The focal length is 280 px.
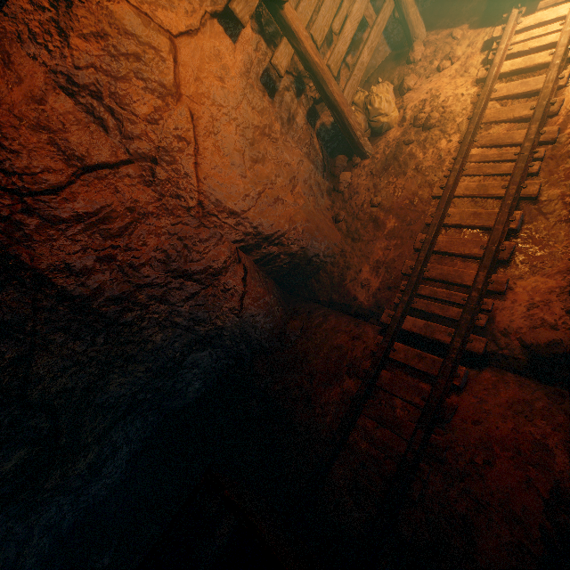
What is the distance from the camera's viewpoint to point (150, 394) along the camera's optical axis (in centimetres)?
422

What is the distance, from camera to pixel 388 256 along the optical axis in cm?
430

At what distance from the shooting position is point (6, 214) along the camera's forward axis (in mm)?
2510

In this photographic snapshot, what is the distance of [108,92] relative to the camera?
9.12ft

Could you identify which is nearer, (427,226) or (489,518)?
(489,518)

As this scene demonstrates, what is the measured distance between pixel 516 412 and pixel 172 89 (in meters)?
4.78

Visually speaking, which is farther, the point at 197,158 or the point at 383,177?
the point at 383,177

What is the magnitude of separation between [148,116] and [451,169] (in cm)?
394

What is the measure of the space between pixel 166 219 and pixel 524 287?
13.7ft

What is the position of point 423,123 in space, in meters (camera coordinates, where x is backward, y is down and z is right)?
(-4.61, -2.62, 2.24)

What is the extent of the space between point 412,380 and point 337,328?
1285mm

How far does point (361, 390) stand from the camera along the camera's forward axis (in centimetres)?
338

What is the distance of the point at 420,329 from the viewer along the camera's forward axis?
138 inches

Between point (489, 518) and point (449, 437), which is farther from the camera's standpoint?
point (449, 437)

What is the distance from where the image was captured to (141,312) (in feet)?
12.1

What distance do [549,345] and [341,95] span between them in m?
4.21

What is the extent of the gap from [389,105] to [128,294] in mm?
5081

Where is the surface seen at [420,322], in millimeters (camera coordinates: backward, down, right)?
(-3535, 470, 1685)

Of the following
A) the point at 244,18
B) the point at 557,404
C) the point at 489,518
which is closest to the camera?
the point at 489,518

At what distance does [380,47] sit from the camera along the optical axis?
5789 mm

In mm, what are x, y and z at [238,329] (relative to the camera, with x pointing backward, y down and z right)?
(-4340, 685, -712)

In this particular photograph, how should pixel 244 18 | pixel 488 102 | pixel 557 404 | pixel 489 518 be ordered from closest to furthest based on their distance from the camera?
pixel 489 518
pixel 557 404
pixel 244 18
pixel 488 102

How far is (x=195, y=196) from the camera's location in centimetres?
353
